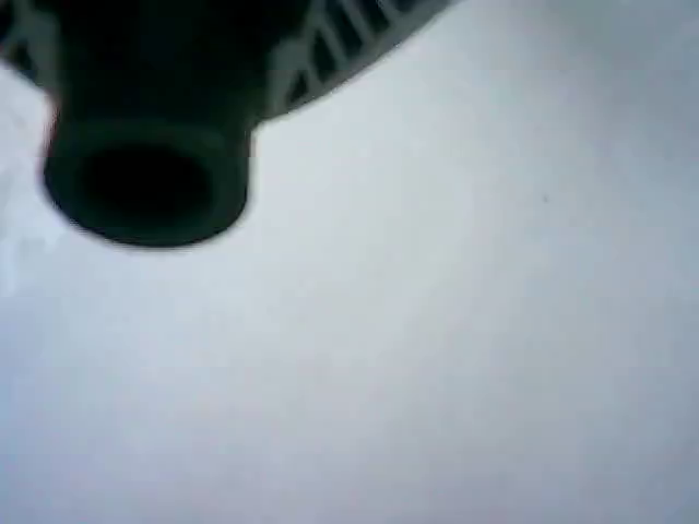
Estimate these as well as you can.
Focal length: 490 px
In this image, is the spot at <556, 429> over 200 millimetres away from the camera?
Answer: yes
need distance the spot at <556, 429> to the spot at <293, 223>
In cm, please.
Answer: My estimate is 18.8 centimetres.
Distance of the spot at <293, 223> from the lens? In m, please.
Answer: Around 0.246 metres.
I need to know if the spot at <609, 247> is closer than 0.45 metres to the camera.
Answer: yes
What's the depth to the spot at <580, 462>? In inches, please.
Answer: 11.3 inches, roughly.
